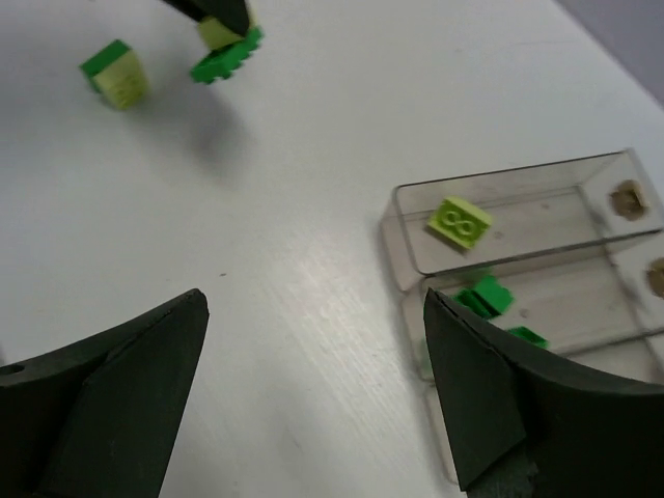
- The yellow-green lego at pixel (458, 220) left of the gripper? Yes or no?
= No
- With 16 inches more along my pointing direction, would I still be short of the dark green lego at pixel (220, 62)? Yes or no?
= No
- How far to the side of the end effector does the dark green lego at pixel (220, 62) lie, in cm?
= 7 to the left
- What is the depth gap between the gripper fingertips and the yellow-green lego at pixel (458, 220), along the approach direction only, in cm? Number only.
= 17
